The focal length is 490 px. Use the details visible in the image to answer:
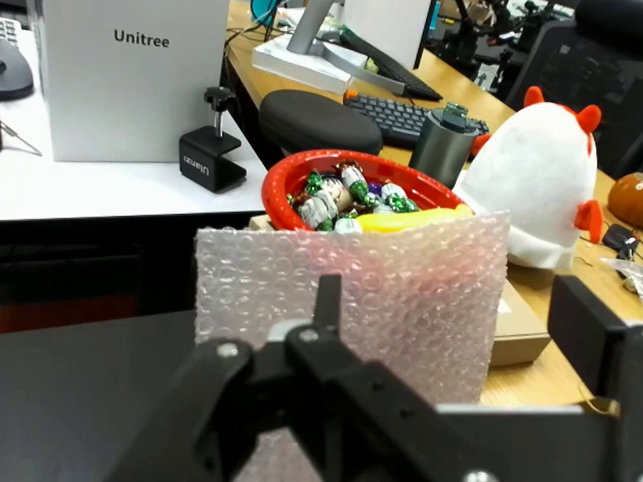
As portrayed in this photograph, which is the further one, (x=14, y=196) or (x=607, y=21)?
(x=607, y=21)

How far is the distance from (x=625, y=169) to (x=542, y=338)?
3.902ft

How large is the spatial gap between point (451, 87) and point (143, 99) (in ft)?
3.112

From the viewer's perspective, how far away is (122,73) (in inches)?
29.38

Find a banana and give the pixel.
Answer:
(408,219)

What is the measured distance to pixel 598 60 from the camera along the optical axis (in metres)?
1.441

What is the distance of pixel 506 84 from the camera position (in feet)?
6.087

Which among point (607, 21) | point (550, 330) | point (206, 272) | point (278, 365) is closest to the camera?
point (278, 365)

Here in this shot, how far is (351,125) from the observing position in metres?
0.773

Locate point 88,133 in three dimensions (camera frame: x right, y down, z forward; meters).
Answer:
(-0.358, -0.166, 0.784)

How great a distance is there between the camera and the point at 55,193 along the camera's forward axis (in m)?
0.725

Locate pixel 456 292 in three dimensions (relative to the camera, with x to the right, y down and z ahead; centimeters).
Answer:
(8.4, 3.2, 29.9)

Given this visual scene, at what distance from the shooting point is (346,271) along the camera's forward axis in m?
0.269

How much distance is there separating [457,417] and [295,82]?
40.63 inches

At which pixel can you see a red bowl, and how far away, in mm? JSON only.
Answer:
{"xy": [276, 193], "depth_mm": 323}

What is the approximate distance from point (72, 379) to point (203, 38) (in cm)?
55.4

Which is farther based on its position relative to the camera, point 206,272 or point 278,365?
point 206,272

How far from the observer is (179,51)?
756 millimetres

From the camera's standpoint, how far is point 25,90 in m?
0.891

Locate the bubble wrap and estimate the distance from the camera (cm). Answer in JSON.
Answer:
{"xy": [417, 301], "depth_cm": 29.1}
